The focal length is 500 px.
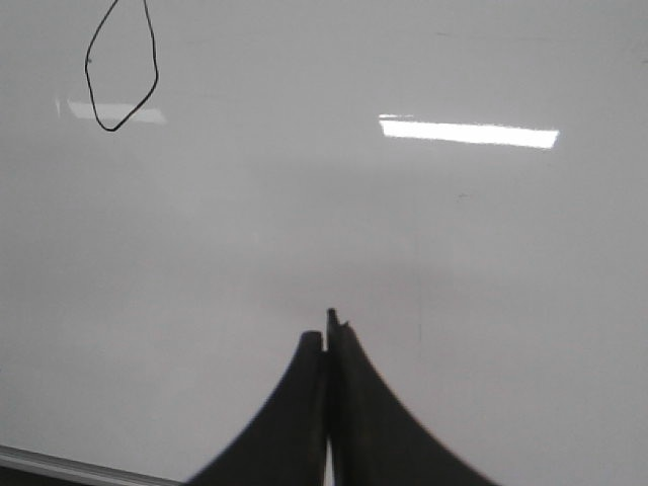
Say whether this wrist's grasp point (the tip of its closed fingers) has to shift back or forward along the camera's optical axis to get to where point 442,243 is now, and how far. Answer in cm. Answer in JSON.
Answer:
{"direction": "forward", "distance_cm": 21.5}

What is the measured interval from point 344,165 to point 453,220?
0.264 feet

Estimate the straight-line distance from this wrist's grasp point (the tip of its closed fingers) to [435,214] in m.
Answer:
0.23

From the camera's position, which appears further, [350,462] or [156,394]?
[156,394]

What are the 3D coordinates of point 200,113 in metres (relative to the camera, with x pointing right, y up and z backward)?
(-0.085, 0.083, -0.353)

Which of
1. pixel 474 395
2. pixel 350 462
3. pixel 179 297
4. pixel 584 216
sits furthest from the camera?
pixel 179 297

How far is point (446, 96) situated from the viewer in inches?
12.53

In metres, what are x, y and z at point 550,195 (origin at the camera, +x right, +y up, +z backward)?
(0.144, 0.022, -0.314)

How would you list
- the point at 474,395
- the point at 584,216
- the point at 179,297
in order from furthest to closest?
the point at 179,297 > the point at 474,395 > the point at 584,216

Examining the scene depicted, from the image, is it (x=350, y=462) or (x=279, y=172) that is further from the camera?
(x=279, y=172)

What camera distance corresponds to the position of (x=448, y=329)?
1.113ft

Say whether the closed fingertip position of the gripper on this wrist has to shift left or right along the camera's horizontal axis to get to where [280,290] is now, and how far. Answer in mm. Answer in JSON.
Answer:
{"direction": "left", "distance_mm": 32}

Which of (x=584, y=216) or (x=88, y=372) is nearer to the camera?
(x=584, y=216)

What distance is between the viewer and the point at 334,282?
0.35 metres

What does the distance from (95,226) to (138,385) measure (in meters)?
0.13

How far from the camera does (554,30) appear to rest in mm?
300

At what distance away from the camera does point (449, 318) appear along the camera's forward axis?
0.34 metres

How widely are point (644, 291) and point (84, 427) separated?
0.43m

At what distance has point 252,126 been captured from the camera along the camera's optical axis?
0.35 metres

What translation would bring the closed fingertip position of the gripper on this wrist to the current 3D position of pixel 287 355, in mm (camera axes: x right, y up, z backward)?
(-28, -60, -250)

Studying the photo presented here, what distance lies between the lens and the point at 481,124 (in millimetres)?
316

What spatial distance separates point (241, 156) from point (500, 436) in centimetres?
26.3

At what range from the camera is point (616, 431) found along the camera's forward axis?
0.33 meters

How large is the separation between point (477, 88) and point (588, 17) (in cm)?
7.2

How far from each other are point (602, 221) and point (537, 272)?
0.05m

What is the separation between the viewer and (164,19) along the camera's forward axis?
0.35 meters

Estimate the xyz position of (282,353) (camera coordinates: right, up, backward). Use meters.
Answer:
(-0.028, -0.090, -0.367)
